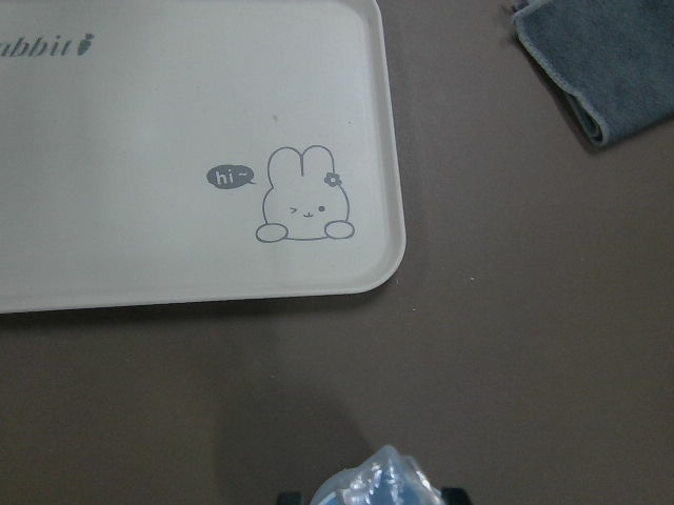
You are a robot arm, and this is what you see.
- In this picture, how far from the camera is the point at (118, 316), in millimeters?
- 277 millimeters
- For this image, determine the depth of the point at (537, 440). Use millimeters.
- 281 millimeters
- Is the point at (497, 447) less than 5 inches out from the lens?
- Nope
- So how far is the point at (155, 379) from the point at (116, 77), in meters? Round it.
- 0.19 meters
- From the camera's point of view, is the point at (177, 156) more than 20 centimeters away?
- Yep
